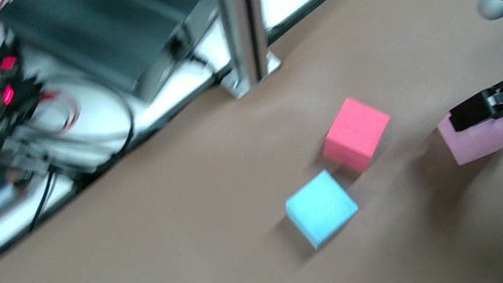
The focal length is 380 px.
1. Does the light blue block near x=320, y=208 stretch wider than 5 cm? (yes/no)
yes
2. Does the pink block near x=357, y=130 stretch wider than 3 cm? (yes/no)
yes
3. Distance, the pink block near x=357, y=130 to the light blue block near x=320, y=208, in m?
0.107 m
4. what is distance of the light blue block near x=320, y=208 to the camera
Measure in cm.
42.9 cm
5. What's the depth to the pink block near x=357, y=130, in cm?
45.8 cm
